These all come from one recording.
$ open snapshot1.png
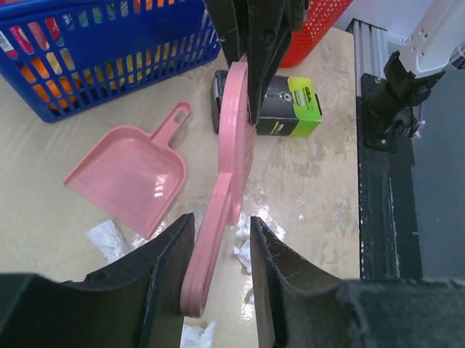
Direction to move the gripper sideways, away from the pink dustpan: right.
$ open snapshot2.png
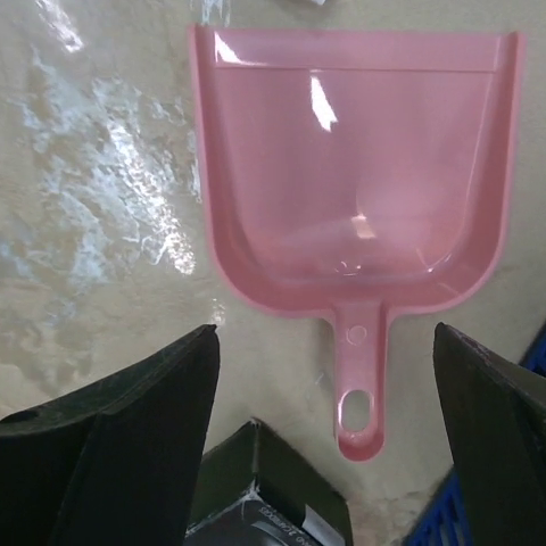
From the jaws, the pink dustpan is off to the right as seen in the photo.
